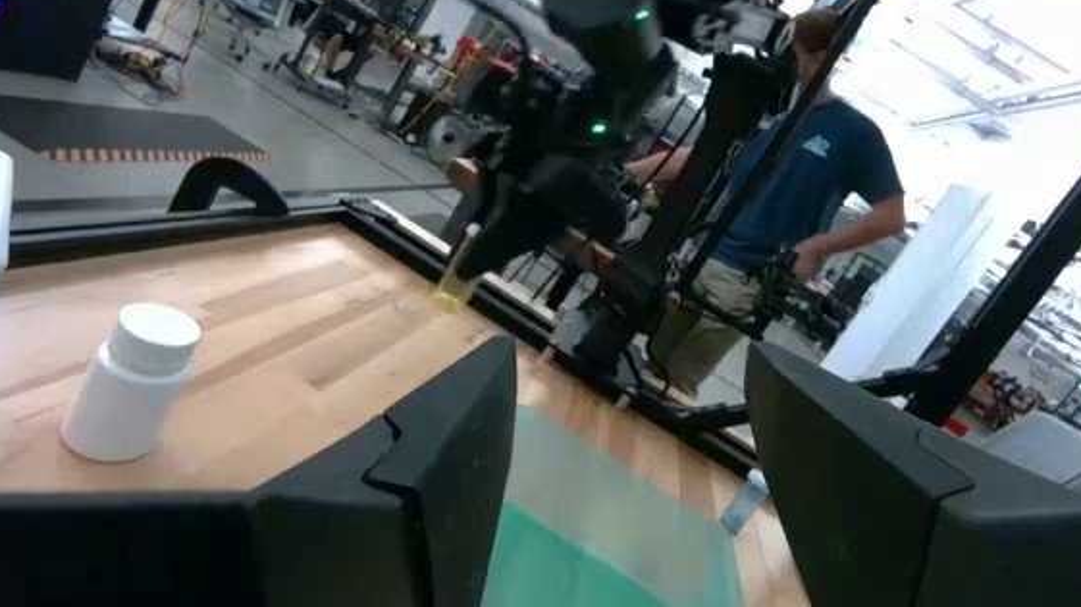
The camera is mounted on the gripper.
Does the bottle located at 137,376 come before or after the image centre in a right-to-left scan? After
Which half of the frame is the worse place to drop a tool that must not touch the round cap located at 153,338, left or right? Left
For someone behind the camera facing the same way, is the bottle located at 137,376 on their left-hand side? Yes
